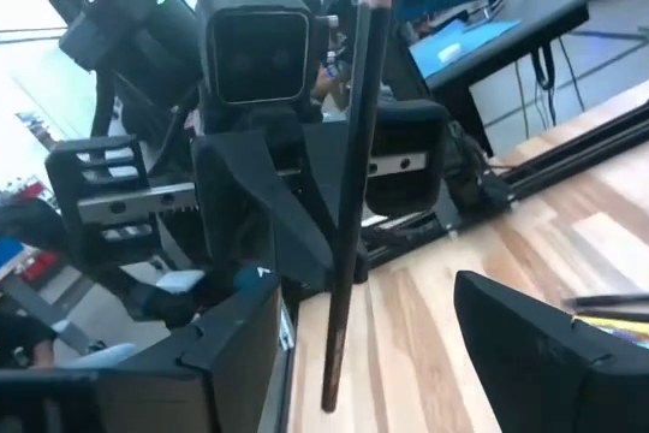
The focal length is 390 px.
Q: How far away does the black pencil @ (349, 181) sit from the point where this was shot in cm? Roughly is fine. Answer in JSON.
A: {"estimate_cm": 11}
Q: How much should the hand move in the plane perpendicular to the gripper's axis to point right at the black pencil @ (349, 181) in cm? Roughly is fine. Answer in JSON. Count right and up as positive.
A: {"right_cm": -1, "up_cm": 3}
